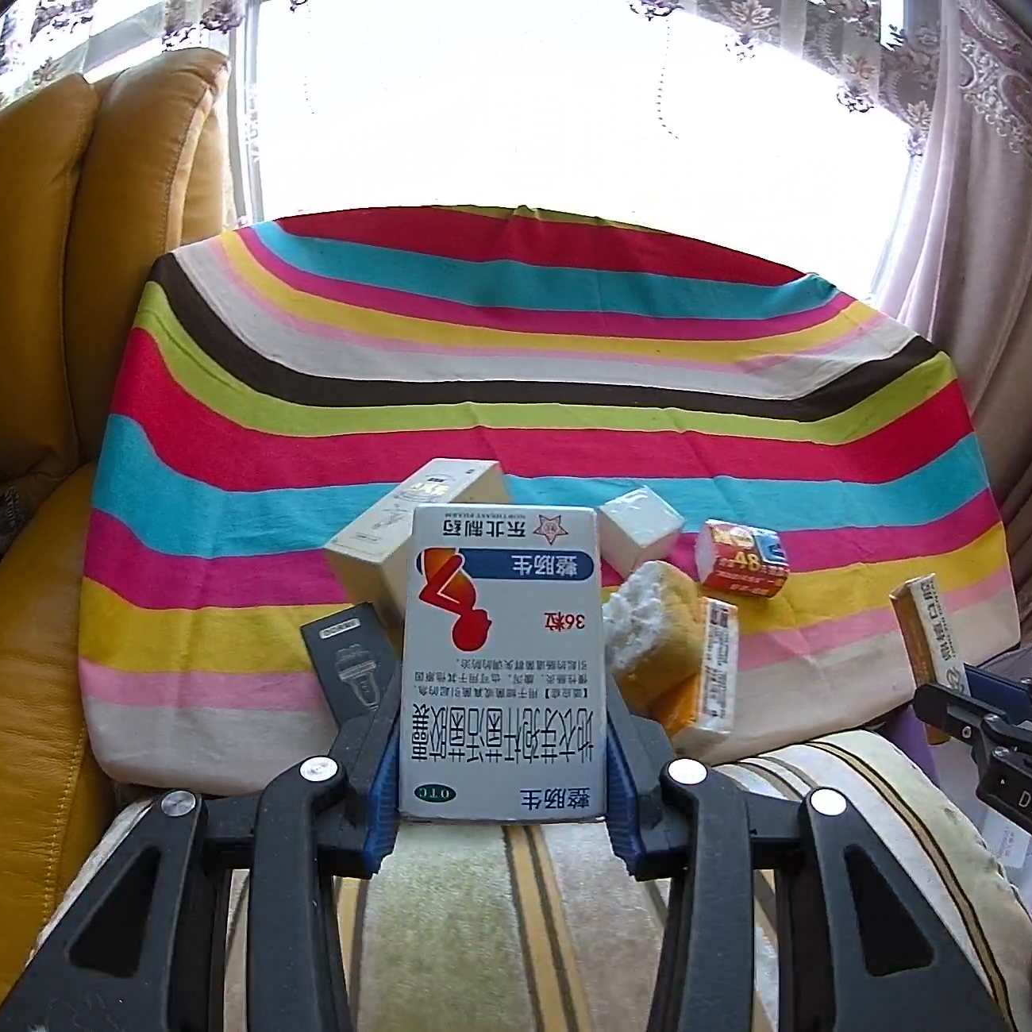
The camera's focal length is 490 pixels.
To pick up the white medicine box, how wide is it across?
[A] 40 mm
[B] 84 mm
A
Estimate the distance from the camera to the white medicine box.
[A] 44 mm
[B] 93 mm
B
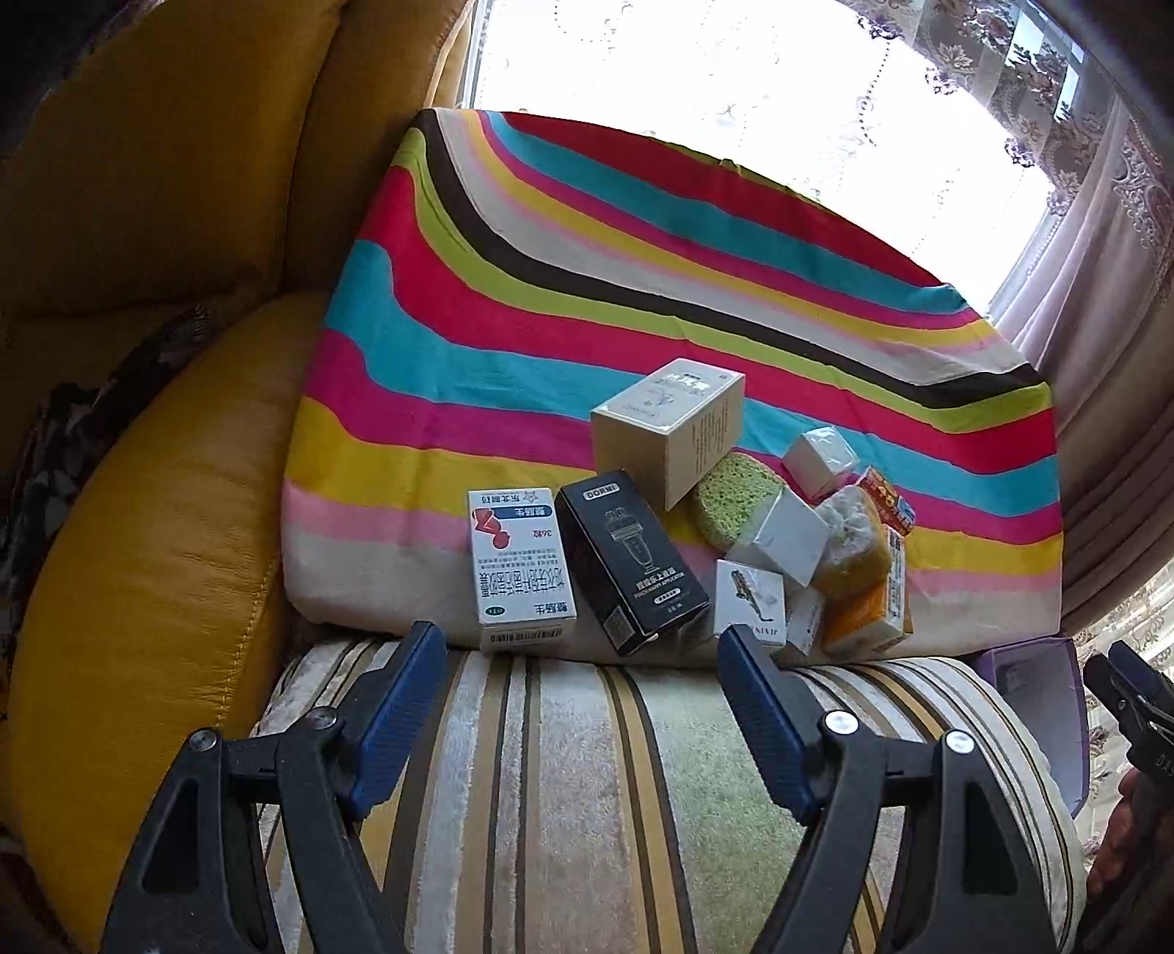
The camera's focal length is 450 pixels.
To pick up the white box located at <520, 566>, how wide is it across?
[A] 40 mm
[B] 11 mm
[C] 21 mm
[D] 75 mm
A
Estimate the distance from the camera to the black box located at <632, 561>.
[A] 119 mm
[B] 201 mm
B
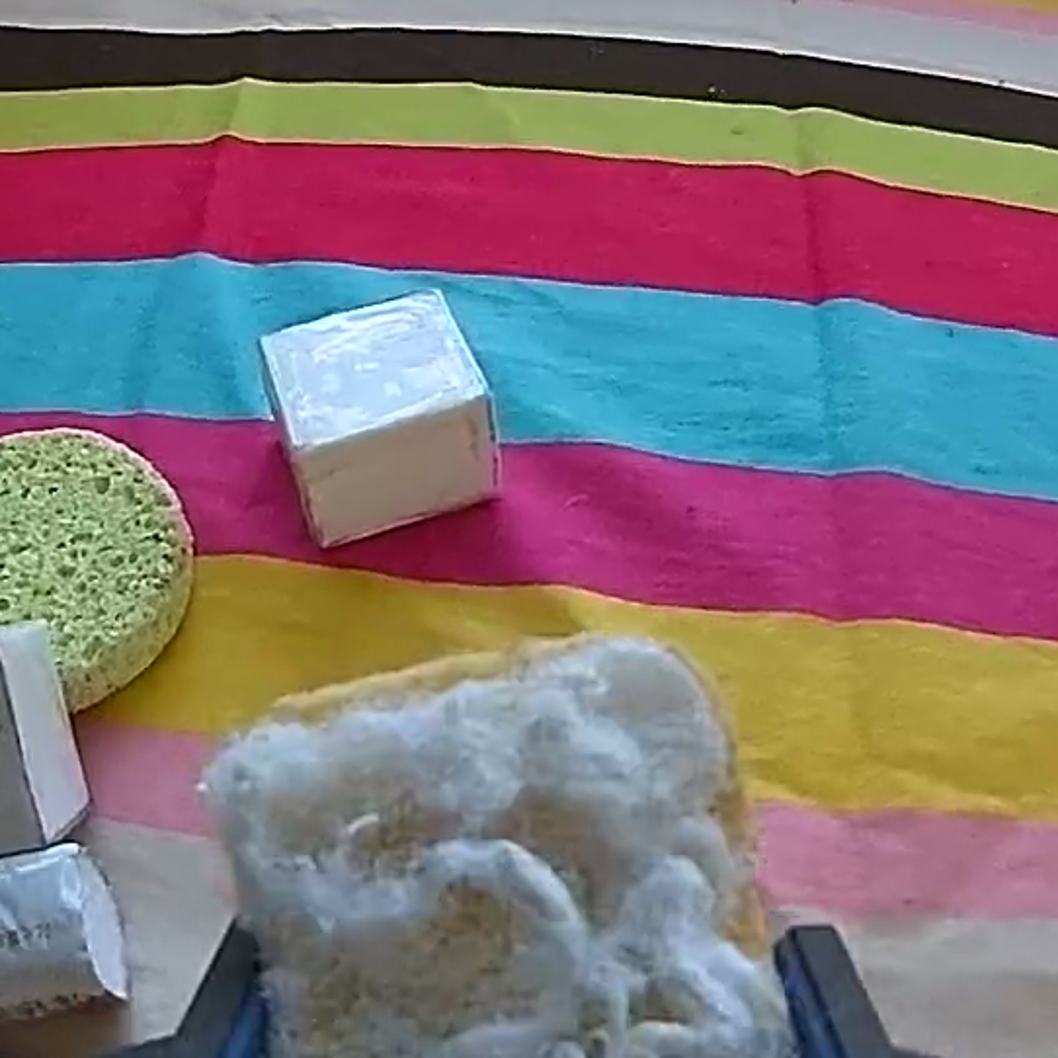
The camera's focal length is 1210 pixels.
To pick up the white cube box, how wide is it across?
[A] 26 mm
[B] 43 mm
B
Estimate the distance from the camera to the cloth.
[A] 291 mm
[B] 174 mm
A
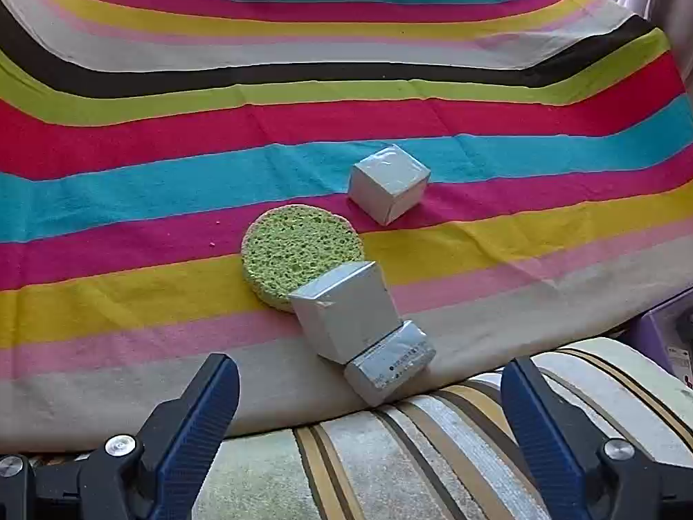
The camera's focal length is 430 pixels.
To pick up the flat silver packet, how wide is it across?
[A] 49 mm
[B] 88 mm
[C] 27 mm
[D] 15 mm
C
Estimate the distance from the camera to the round green sponge.
[A] 449 mm
[B] 262 mm
B
